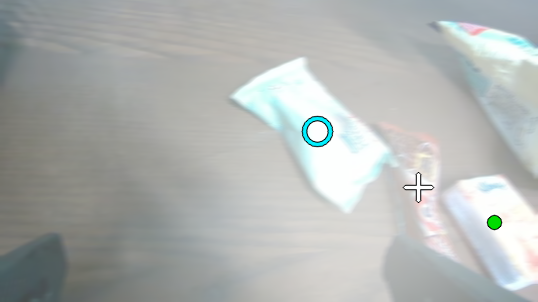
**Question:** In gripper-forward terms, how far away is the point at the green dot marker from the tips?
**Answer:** Still 10.5 centimetres.

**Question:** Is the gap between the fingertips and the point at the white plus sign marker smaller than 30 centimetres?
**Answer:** Yes

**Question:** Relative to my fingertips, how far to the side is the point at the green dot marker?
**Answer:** That's 18.8 centimetres to the right.

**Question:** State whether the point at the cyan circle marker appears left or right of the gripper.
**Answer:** From what I can see, right.

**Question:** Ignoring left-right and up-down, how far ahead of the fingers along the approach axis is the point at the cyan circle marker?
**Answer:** 14.0 centimetres in the pointing direction.

